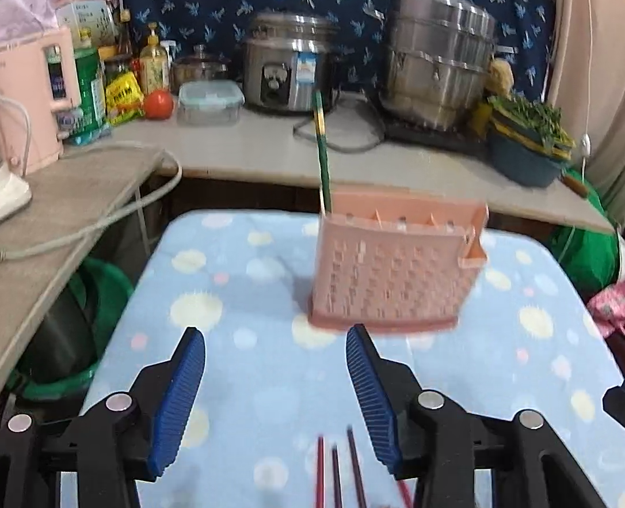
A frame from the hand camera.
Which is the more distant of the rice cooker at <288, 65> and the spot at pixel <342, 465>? the rice cooker at <288, 65>
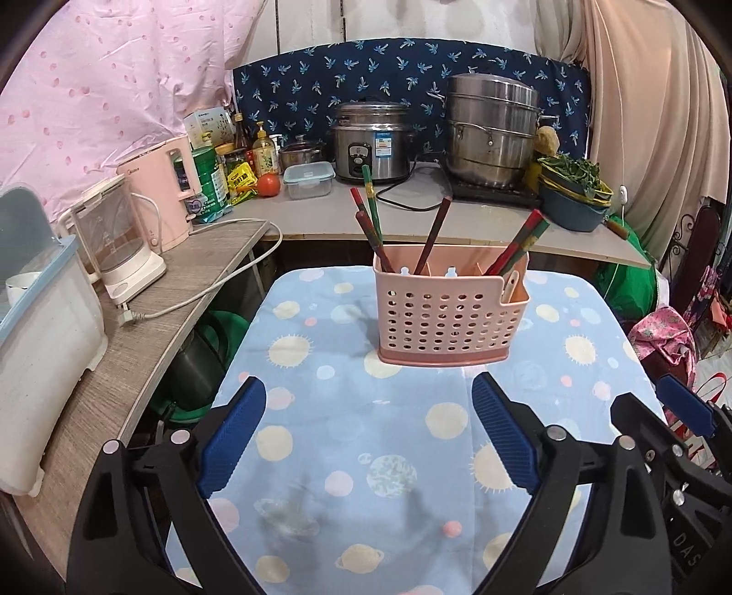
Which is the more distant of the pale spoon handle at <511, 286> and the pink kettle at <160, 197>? the pink kettle
